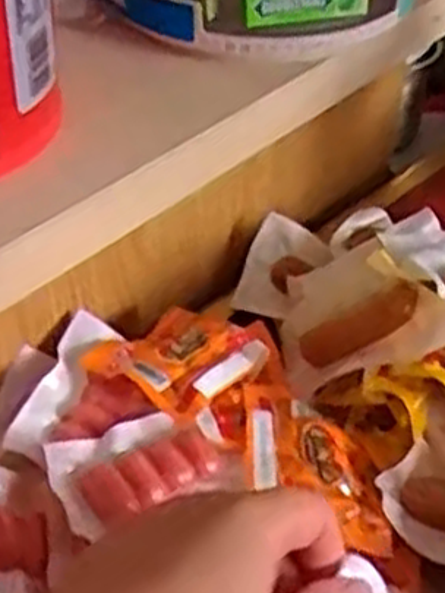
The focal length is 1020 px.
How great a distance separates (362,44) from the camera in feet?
1.98

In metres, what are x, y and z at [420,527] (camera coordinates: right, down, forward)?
(0.093, 0.108, 0.492)

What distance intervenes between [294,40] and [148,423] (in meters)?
0.24

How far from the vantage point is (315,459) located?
0.49 meters

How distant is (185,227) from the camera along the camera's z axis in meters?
0.57

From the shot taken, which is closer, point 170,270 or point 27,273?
point 27,273

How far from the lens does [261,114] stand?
57.4cm

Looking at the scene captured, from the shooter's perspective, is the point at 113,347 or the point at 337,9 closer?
the point at 113,347

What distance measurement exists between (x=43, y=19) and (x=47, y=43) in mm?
12

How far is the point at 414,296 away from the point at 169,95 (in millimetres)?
176

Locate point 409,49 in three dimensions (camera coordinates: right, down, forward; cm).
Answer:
(12.7, -16.7, 67.6)

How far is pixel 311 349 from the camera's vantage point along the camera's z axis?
21.83 inches

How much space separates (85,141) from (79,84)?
66 mm

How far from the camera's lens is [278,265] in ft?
2.01

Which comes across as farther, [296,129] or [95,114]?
[296,129]

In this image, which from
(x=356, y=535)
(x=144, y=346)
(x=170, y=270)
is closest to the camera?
(x=356, y=535)

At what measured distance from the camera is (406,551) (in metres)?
0.49

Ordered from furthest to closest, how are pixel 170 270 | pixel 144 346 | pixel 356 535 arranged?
pixel 170 270 → pixel 144 346 → pixel 356 535

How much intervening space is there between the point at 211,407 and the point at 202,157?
136 mm

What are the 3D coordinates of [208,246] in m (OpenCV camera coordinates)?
(-0.008, -0.030, 0.607)

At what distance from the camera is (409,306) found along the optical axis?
51.0 centimetres

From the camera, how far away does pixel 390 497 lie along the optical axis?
49.3cm

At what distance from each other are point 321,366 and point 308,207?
16.3 cm
